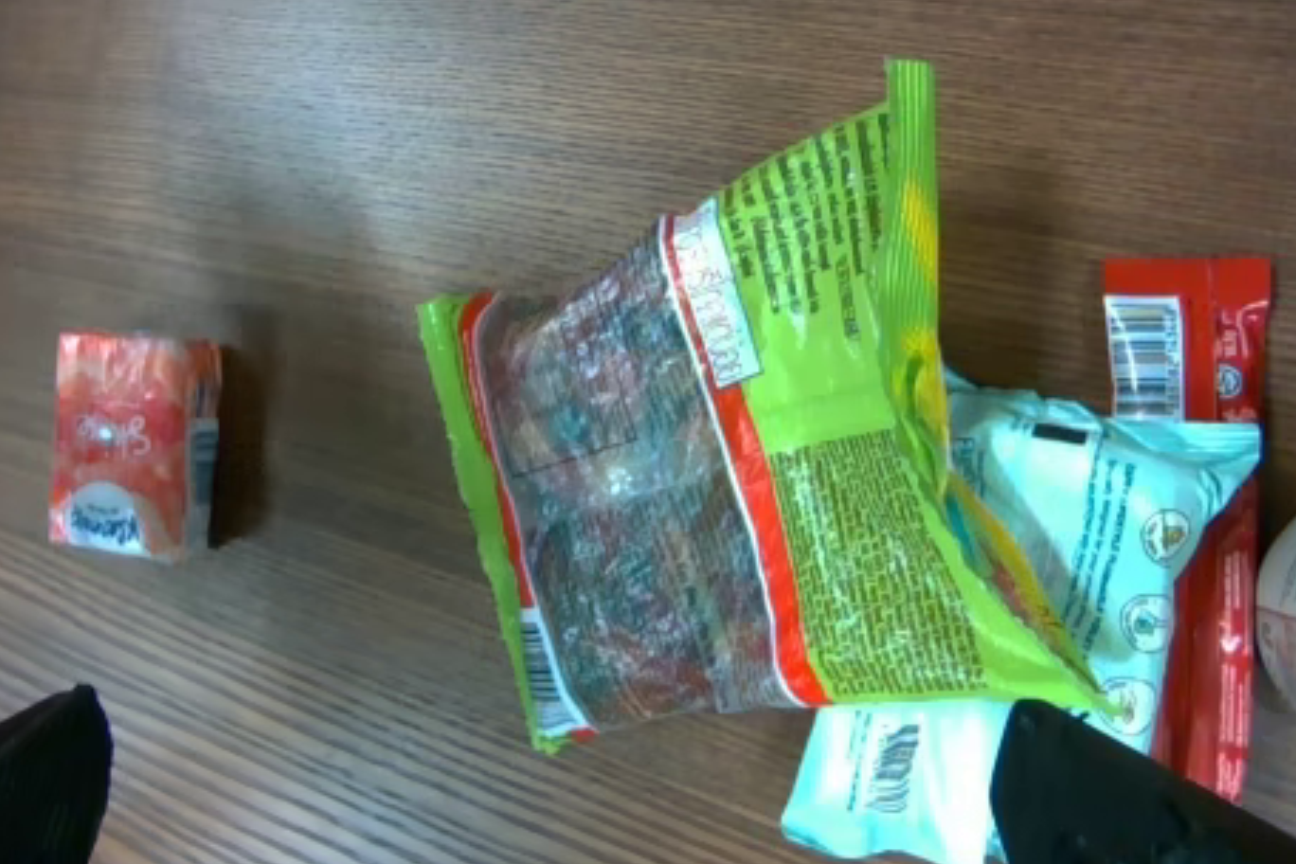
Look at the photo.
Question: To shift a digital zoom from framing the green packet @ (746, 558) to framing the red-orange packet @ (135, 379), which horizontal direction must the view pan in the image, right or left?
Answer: left

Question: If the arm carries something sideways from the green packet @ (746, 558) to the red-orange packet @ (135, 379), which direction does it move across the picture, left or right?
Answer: left

